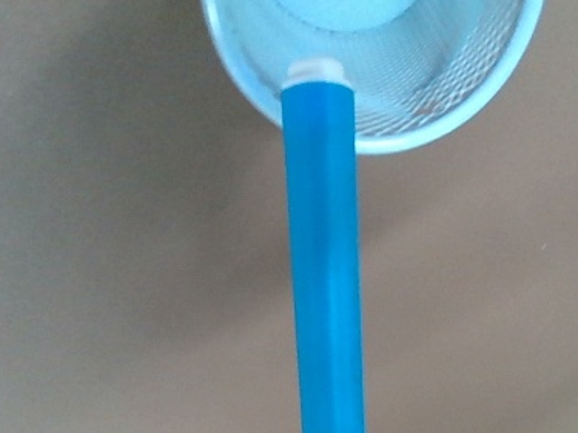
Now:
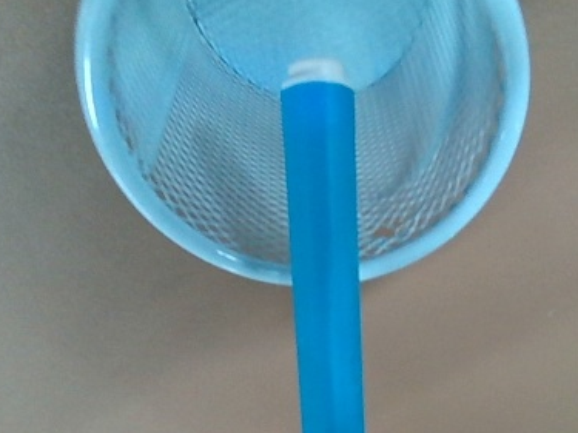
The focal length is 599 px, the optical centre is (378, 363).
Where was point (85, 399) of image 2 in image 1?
[112, 339]
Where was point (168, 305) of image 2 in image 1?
[199, 238]
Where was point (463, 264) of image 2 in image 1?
[468, 197]
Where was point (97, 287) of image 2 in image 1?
[135, 219]
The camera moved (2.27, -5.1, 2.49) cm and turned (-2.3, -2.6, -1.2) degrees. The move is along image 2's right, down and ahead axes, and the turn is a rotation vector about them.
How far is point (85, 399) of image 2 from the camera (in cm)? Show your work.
In image 1: (112, 339)
Lens distortion: small
Corrected for the turn = (112, 339) rotated by (2.3, 2.6, 1.2) degrees = (144, 310)
Shift in y = 310 - 399 = -89 px
Pixels from centre = 310 - 363 = -53 px
Depth = (focal length * move down - pixels from centre * move ahead) / shift = (599 * (-5.1) - (-53) * 2.49) / (-89) = (-3054.9 - (-131.97)) / (-89) = -2922.93 / (-89) = 32.8 cm
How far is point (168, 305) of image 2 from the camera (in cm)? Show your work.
In image 1: (199, 238)
Lens distortion: small
Corrected for the turn = (199, 238) rotated by (2.3, 2.6, 1.2) degrees = (230, 211)
Shift in y = 211 - 305 = -94 px
Pixels from centre = 211 - 363 = -152 px
Depth = (focal length * move down - pixels from centre * move ahead) / shift = (599 * (-5.1) - (-152) * 2.49) / (-94) = (-3054.9 - (-378.48)) / (-94) = -2676.42 / (-94) = 28.5 cm
